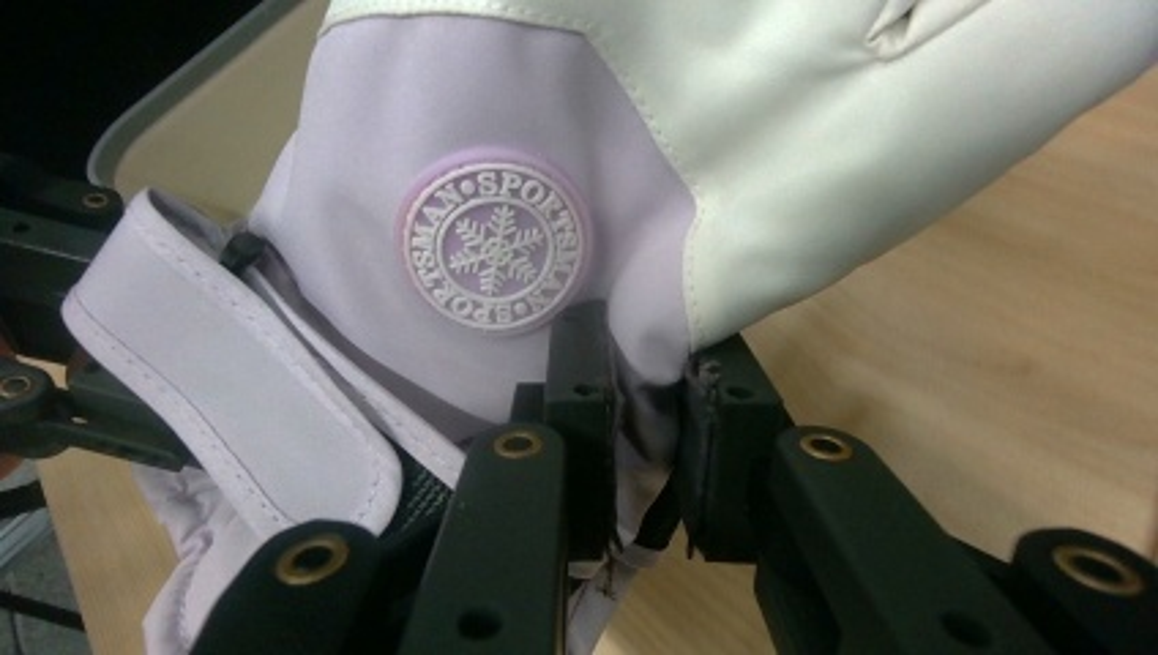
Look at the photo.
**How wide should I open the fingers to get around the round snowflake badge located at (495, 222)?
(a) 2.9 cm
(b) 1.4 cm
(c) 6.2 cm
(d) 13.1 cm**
(a)

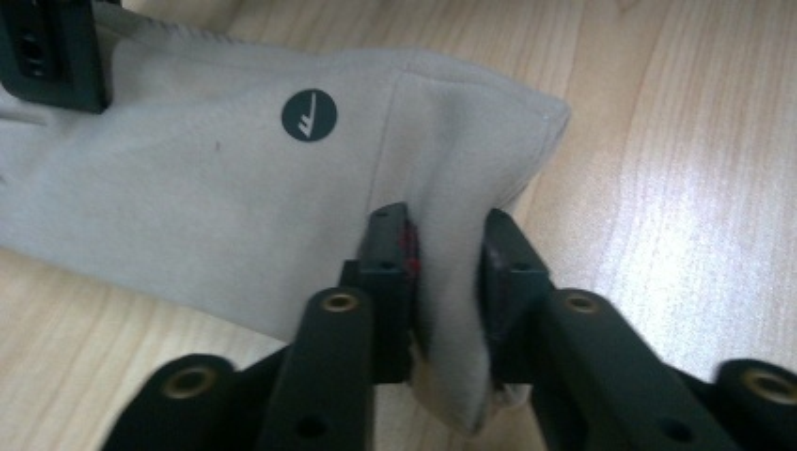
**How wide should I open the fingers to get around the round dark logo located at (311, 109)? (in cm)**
1.6 cm.

